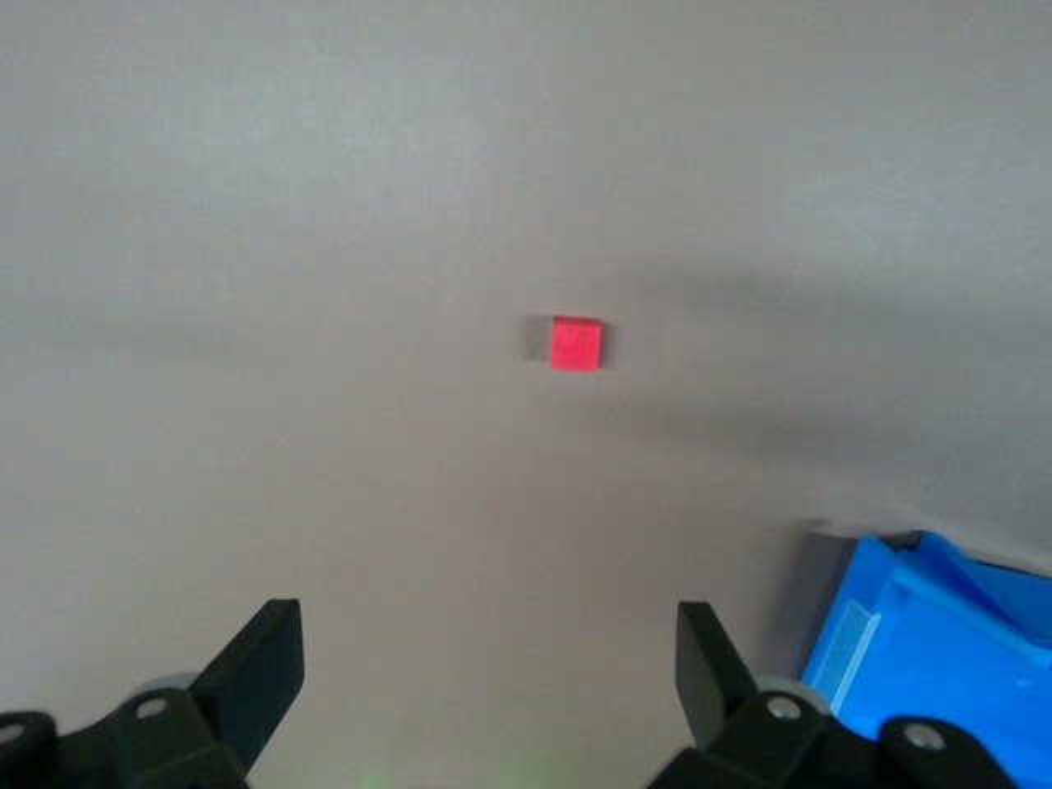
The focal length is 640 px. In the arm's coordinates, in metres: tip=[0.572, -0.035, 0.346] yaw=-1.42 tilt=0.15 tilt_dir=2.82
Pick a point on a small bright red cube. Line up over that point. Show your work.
Small bright red cube: at (576, 336)
Going straight down, the gripper lands at: (548, 380)
Gap right in the picture ≈ 0.022 m
Gap up in the picture ≈ 0.038 m
Picture right, in the arm's axes = (cos(yaw), sin(yaw)) = (cos(-1.42), sin(-1.42)) = (0.150, -0.989)
Picture up, in the arm's axes = (-sin(yaw), cos(yaw)) = (0.989, 0.150)
Move = gap right × picture right + gap up × picture up = 0.022 × (0.150, -0.989) + 0.038 × (0.989, 0.150) = (0.041, -0.016) m
New position = tip + move = (0.572, -0.035) + (0.041, -0.016) = (0.613, -0.051) m
Distance to move = √(0.041² + (-0.016)²) = 0.044 m
Lined up before moving (within 0.02 m)? 0.044 ≥ 0.02, so no
